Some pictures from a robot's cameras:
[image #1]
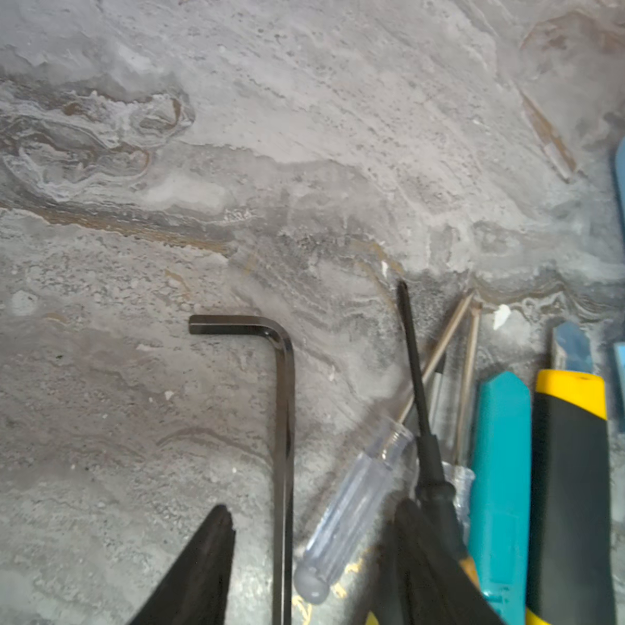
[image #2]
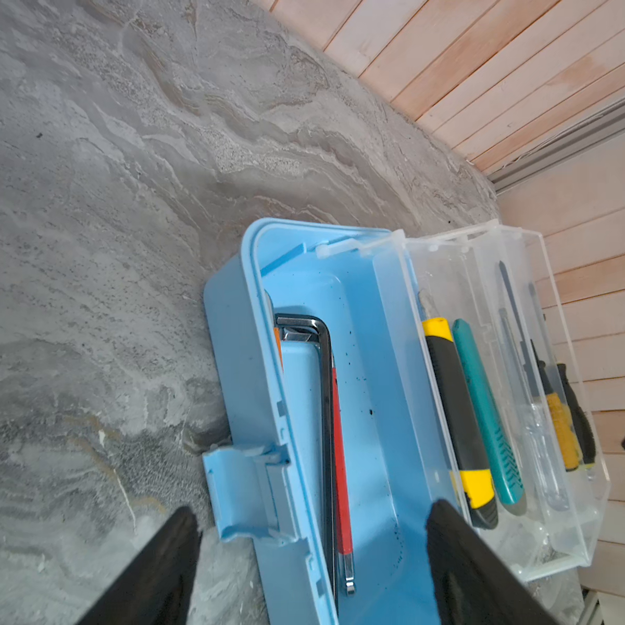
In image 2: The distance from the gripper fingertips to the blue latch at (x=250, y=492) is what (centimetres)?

11.5

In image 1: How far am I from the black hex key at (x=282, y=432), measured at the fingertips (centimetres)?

6.2

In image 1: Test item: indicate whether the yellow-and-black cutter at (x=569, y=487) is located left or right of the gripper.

right

